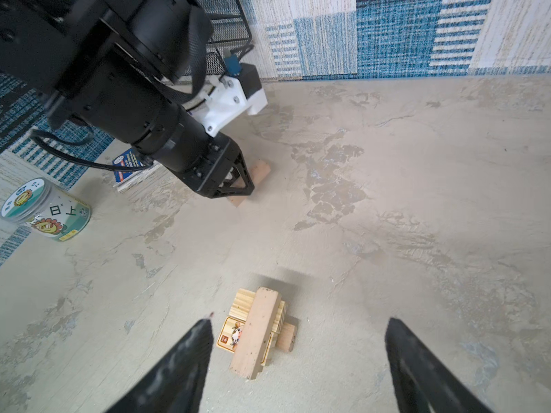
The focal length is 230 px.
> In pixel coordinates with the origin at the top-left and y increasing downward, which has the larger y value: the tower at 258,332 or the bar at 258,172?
the tower
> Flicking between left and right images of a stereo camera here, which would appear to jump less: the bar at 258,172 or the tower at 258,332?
the bar
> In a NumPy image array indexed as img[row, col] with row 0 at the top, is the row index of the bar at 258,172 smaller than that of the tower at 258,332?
yes
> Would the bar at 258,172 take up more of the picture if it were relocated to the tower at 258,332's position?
yes
